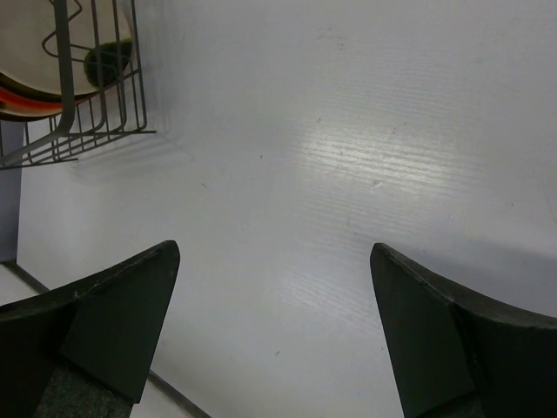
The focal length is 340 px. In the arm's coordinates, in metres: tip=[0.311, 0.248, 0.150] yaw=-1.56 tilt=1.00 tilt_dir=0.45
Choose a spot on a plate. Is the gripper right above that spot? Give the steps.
Plate: pixel (26, 21)
Going straight down, the gripper lands at: (376, 231)
Offset right in the image ≈ -0.332 m
Offset up in the image ≈ 0.210 m
Image right, in the arm's axes = (cos(yaw), sin(yaw)) = (cos(-1.56), sin(-1.56)) = (0.011, -1.000)
Image up, in the arm's axes = (-sin(yaw), cos(yaw)) = (1.000, 0.011)
Move = offset right × image right + offset up × image up = -0.332 × (0.011, -1.000) + 0.210 × (1.000, 0.011) = (0.206, 0.334) m
New position = tip + move = (0.311, 0.248) + (0.206, 0.334) = (0.517, 0.582) m
Length of the move = √(0.206² + 0.334²) = 0.392 m
Lined up (within 0.02 m)? 0.392 ≥ 0.02, so no
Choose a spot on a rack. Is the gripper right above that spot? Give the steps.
Rack: pixel (113, 115)
Going straight down, the gripper lands at: (376, 231)
Offset right in the image ≈ -0.339 m
Offset up in the image ≈ 0.134 m
Image right, in the arm's axes = (cos(yaw), sin(yaw)) = (cos(-1.56), sin(-1.56)) = (0.011, -1.000)
Image up, in the arm's axes = (-sin(yaw), cos(yaw)) = (1.000, 0.011)
Move = offset right × image right + offset up × image up = -0.339 × (0.011, -1.000) + 0.134 × (1.000, 0.011) = (0.130, 0.340) m
New position = tip + move = (0.311, 0.248) + (0.130, 0.340) = (0.441, 0.588) m
Length of the move = √(0.130² + 0.340²) = 0.364 m
Lined up (within 0.02 m)? 0.364 ≥ 0.02, so no
